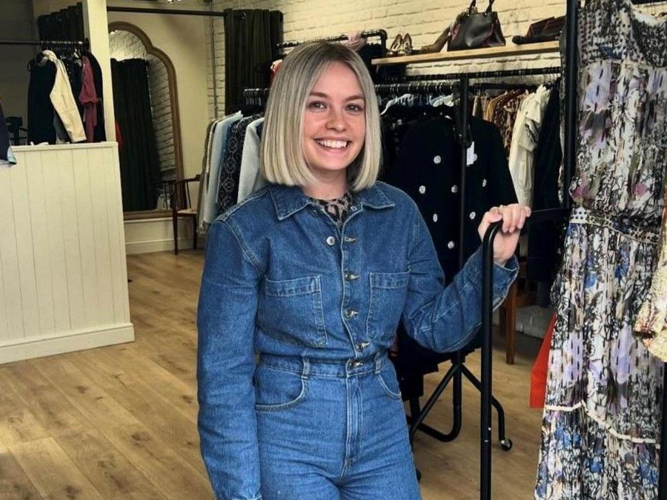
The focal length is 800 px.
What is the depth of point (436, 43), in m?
4.76
